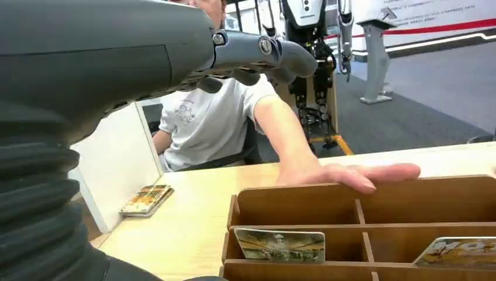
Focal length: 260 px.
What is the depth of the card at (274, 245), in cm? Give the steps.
Real span: about 5.2 cm
Endpoints: (239, 243), (325, 248)
Span in the image = sqrt((325 - 239)^2 + (248 - 243)^2) = 86 px
Distance = focal length * real span / span in the image = 260 * 5.2 / 86 = 15.7 cm
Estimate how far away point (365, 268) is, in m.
0.151
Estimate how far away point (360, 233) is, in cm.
17.0
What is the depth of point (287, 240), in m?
0.146
